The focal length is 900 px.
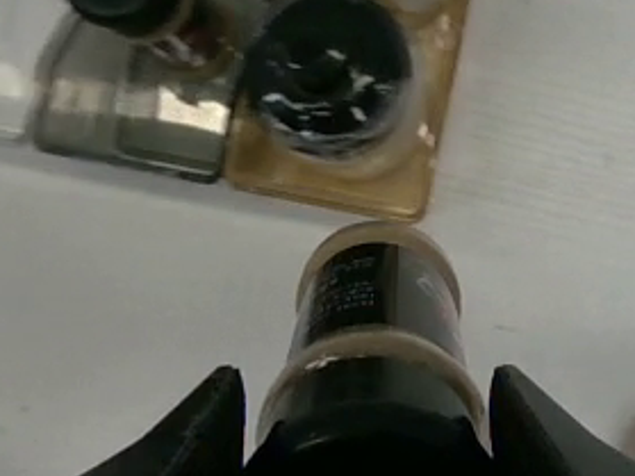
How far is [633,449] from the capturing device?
0.39 metres

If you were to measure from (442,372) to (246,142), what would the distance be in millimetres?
232

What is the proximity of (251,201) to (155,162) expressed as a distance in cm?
7.1

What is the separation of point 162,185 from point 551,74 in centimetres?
18.6

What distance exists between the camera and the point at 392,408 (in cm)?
11.9

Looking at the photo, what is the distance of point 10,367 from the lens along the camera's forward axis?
43.6 cm

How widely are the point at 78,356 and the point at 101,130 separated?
0.392 ft

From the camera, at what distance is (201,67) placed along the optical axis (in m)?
0.38

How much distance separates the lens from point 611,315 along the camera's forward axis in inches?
15.40

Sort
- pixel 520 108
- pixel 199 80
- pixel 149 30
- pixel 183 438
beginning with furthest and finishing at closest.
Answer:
pixel 520 108, pixel 199 80, pixel 149 30, pixel 183 438

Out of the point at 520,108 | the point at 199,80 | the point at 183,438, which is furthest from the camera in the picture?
the point at 520,108

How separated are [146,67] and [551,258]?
19.4 centimetres

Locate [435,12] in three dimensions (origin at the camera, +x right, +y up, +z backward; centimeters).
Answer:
(5.1, 9.7, -38.5)

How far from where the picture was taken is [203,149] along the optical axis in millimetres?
357

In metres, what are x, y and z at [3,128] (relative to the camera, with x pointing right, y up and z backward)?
(-0.149, 0.052, -0.438)

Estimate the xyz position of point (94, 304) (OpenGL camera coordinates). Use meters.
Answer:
(-0.105, -0.031, -0.430)

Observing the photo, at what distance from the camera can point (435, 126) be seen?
35.4cm

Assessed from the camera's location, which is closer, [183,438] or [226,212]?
[183,438]

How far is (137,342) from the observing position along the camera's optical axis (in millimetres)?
426

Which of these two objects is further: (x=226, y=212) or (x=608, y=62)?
(x=226, y=212)

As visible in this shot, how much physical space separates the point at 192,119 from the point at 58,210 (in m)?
0.11

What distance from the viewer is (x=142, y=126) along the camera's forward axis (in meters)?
0.37

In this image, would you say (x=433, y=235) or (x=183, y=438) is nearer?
(x=183, y=438)
